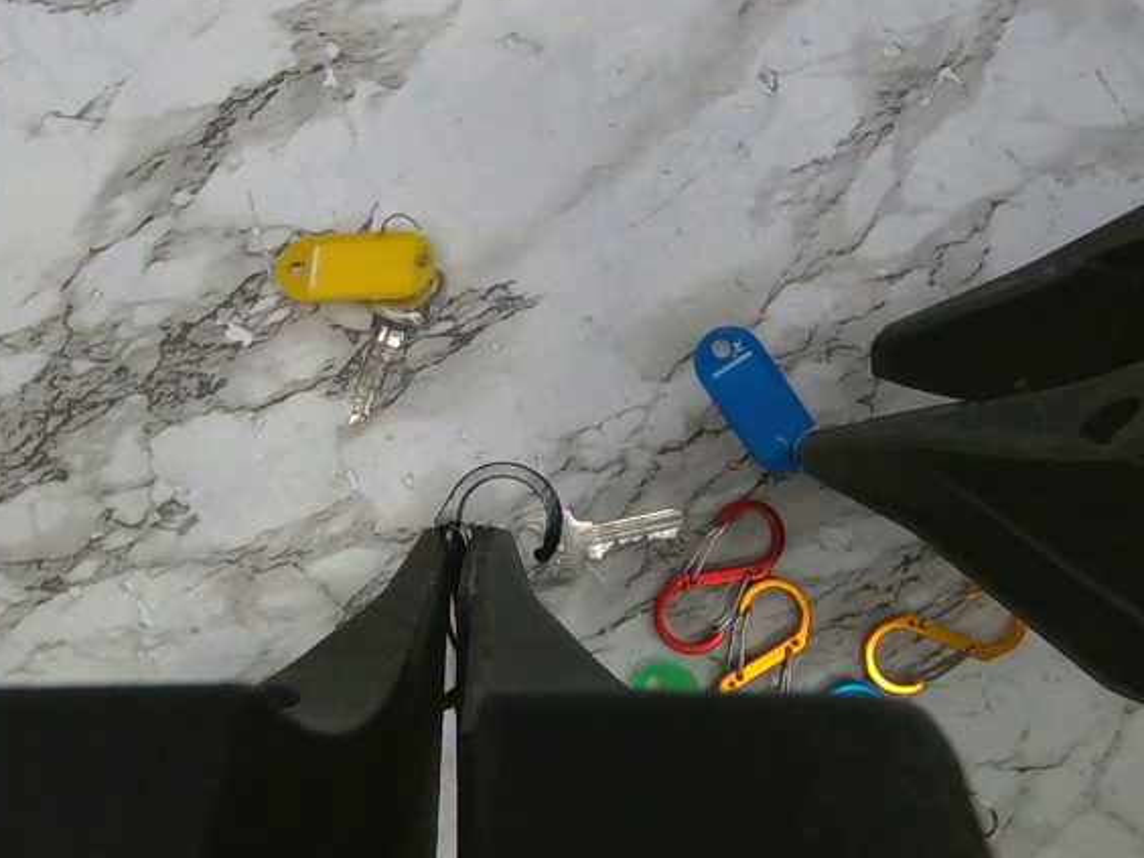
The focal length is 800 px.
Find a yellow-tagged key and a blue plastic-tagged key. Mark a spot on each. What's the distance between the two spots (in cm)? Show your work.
Yellow-tagged key: at (353, 266), depth ≈ 23.7 cm
Blue plastic-tagged key: at (741, 376), depth ≈ 24.1 cm
Difference across the image ≈ 12.1 cm
Depth difference = 24.1 - 23.7 = 0.4 cm
Distance = √(difference across the image² + depth difference²) = √(12.1² + 0.4²) = 12.1 cm
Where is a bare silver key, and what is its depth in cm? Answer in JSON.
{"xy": [587, 540], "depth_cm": 24.0}
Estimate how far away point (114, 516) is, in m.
0.239
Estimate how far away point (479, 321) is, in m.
0.244
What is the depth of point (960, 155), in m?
0.249
